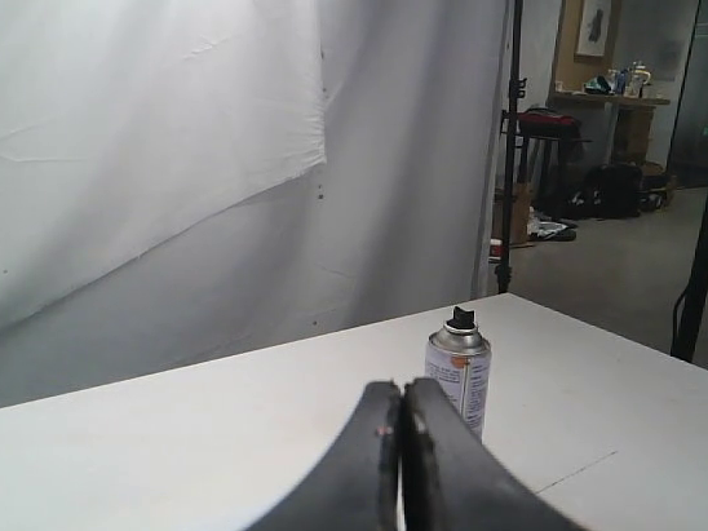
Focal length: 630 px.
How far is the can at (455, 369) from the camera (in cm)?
58.1
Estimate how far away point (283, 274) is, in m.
1.22
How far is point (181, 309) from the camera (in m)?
1.08
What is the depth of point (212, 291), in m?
1.11
